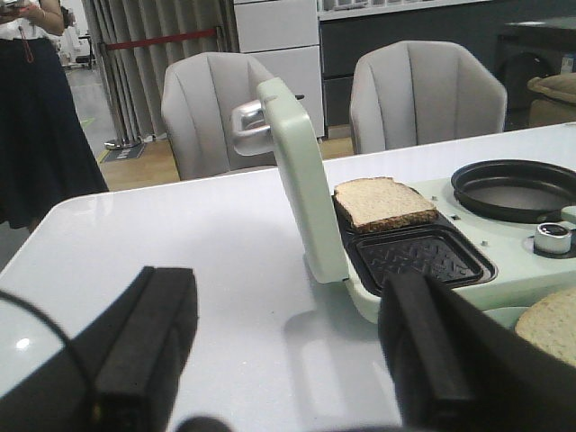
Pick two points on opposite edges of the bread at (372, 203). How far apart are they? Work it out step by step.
Real span ~ 10.8 cm
Opposite edges: (340, 210), (420, 195)
Span in pixels = sqrt((420 - 340)**2 + (210 - 195)**2) = 81 px
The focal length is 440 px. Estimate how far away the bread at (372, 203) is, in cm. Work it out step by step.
Distance = focal length * real span / span in pixels = 440 * 10.8 / 81 = 58.7 cm
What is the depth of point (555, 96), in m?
1.71
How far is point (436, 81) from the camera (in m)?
1.42
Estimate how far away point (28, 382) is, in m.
0.07
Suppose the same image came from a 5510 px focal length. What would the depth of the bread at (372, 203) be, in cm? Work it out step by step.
Distance = focal length * real span / span in pixels = 5510 * 10.8 / 81 = 734.7 cm
